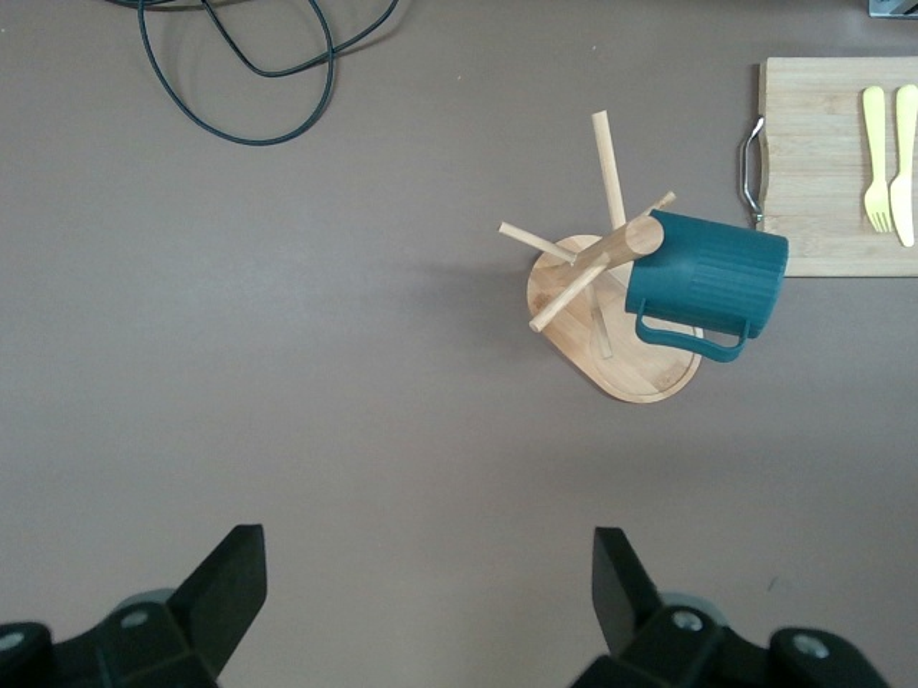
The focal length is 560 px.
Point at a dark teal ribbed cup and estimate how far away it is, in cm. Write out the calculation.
Location: (712, 278)
Edge pixels: (632, 270), (774, 305)
Apparent span = √((774 − 632)² + (305 − 270)²) = 146 px
Real span ≈ 9.7 cm
Distance = focal length × real span / apparent span = 560 × 9.7 / 146 = 37.2 cm
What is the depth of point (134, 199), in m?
0.629
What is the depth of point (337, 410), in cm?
63.9
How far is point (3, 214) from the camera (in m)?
0.628
